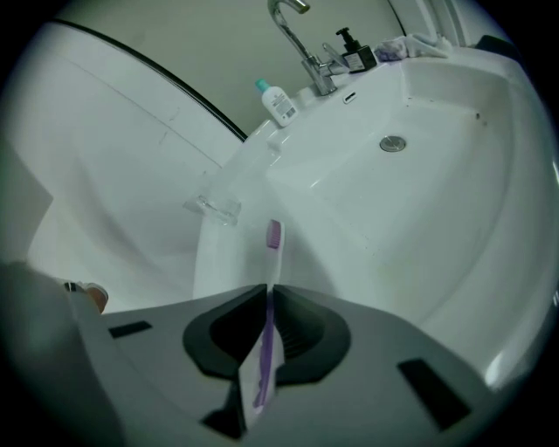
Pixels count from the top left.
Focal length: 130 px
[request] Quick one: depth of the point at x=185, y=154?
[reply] 29.9 cm.
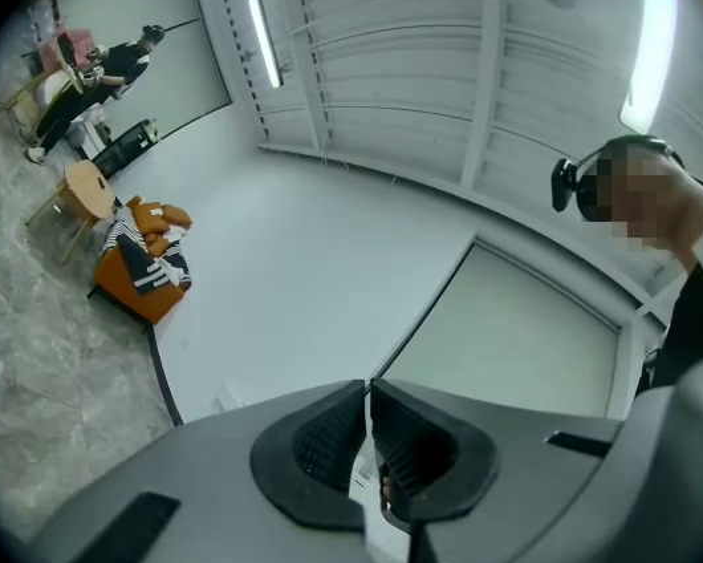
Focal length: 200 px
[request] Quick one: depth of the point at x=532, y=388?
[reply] 81.9 cm.
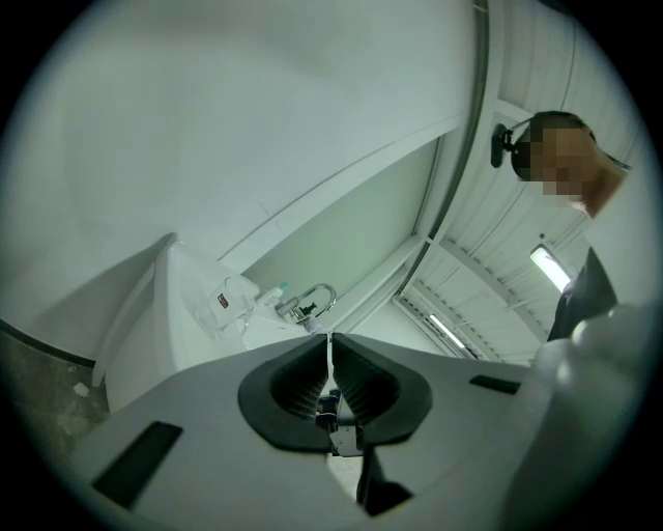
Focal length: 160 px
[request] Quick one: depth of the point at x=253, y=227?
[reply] 38.5 cm.
